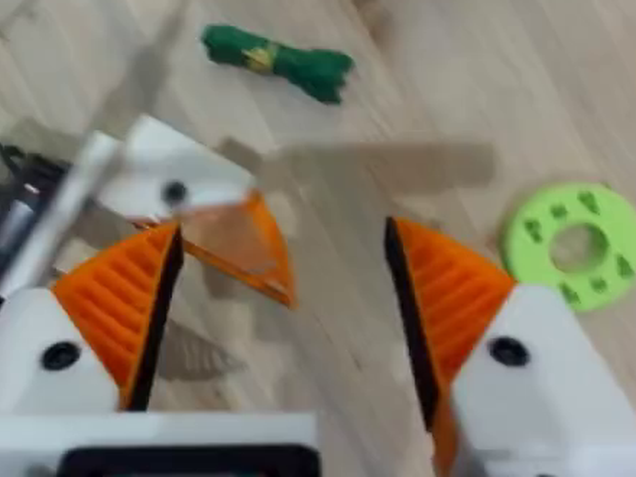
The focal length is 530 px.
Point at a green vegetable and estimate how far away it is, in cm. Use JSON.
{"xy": [278, 58], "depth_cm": 34.8}
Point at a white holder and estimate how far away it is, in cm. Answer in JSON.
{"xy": [171, 174], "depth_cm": 21.0}
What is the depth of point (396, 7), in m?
0.36
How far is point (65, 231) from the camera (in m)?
0.20
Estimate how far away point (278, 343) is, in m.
0.39
